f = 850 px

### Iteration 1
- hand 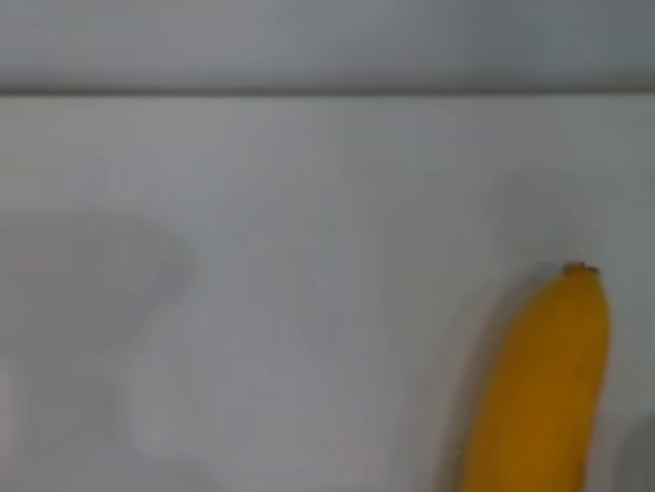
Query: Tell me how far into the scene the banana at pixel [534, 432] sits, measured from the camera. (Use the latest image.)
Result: 29.4 cm
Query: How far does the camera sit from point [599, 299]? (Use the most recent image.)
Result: 32.2 cm

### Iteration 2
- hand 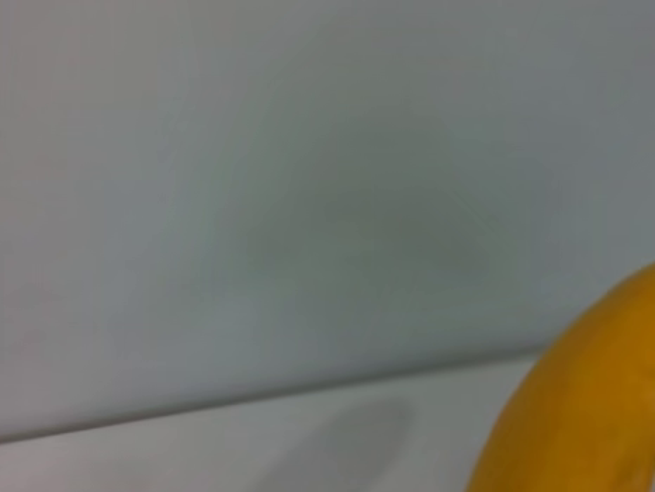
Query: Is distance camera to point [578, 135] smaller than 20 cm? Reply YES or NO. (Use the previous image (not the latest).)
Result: NO
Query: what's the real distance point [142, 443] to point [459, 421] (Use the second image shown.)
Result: 17.0 cm
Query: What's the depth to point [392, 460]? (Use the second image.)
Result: 43.8 cm
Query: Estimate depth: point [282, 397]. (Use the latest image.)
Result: 44.9 cm
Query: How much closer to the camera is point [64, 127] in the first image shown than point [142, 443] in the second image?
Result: 8.9 cm
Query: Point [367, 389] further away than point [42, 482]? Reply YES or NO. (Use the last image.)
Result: YES
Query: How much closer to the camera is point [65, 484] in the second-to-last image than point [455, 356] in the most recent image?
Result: 24.2 cm
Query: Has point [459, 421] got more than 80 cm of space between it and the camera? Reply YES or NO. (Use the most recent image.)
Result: NO
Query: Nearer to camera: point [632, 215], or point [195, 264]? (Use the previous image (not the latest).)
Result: point [195, 264]
